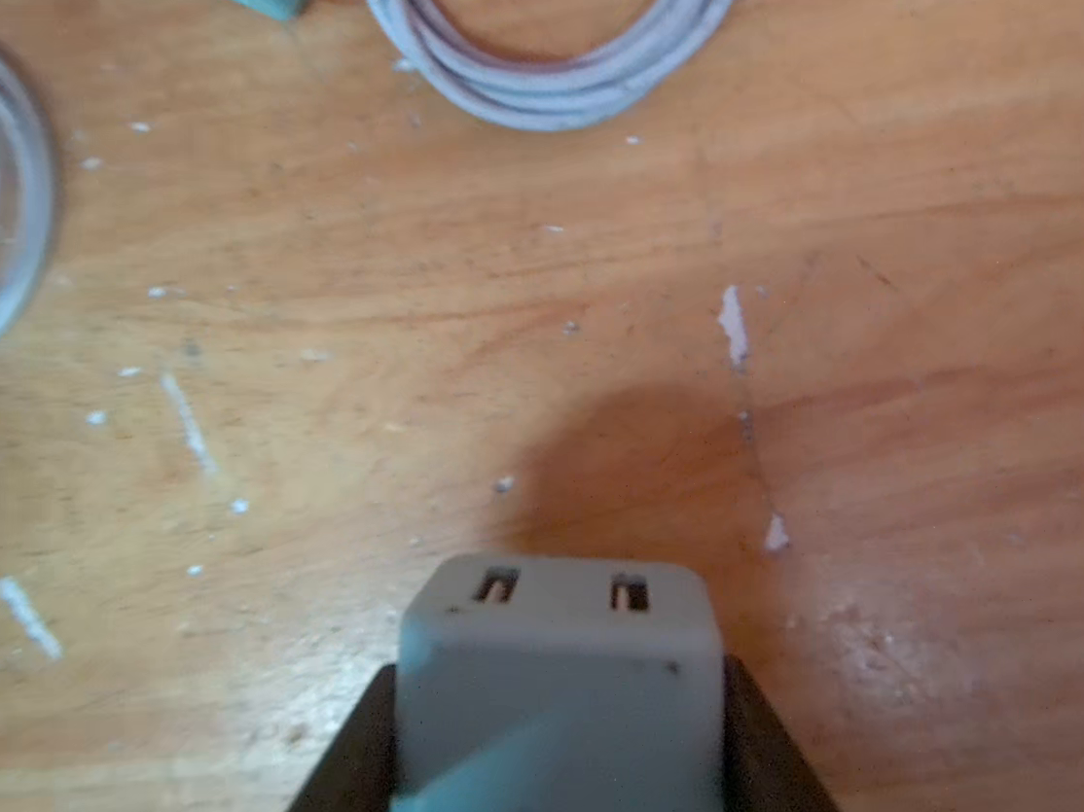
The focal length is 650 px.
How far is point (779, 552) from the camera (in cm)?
11.1
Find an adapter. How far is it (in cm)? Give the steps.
Location: (560, 673)
Edges: (395, 738), (722, 738)
Span in pixels = 722 - 395 = 327 px
Physical span ≈ 3.6 cm
Distance = focal length * physical span / span in pixels = 650 * 3.6 / 327 = 7.2 cm
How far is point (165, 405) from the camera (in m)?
0.13
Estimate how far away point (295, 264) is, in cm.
12.6
